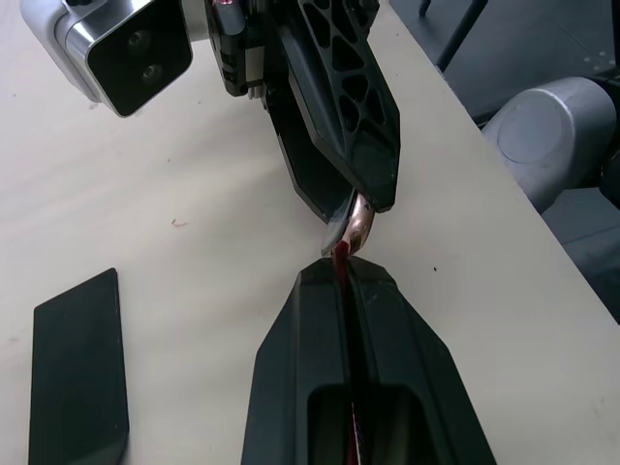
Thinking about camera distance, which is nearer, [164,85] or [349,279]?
[349,279]

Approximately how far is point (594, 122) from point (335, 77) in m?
0.32

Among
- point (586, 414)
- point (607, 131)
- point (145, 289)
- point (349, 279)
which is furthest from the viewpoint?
point (607, 131)

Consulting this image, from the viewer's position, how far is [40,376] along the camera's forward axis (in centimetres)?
20.4

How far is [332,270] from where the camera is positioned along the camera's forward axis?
84mm

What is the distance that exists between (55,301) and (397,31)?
0.28 m

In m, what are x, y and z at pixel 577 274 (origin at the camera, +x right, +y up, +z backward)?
(0.112, -0.017, -0.154)

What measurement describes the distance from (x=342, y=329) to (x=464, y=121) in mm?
182

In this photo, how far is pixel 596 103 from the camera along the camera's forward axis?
12.41 inches

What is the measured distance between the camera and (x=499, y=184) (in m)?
0.18

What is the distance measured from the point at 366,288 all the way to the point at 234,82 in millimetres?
107

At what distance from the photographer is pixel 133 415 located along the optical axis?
18.0 cm

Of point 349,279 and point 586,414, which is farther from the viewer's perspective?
point 586,414

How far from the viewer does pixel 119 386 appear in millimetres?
187

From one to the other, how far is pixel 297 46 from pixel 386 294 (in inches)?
3.03

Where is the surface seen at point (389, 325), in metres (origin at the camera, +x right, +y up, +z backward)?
(0.015, -0.016, -0.067)

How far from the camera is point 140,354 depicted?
0.640ft

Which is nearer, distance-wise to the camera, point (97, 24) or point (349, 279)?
point (349, 279)

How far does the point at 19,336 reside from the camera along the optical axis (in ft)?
0.75

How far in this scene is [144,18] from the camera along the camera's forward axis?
4.62 inches

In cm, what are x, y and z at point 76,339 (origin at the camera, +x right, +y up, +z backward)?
(-12.7, -5.9, -20.9)

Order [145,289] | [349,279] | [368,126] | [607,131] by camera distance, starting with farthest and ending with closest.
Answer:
[607,131] → [145,289] → [368,126] → [349,279]

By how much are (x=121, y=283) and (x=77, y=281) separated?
1.41 inches
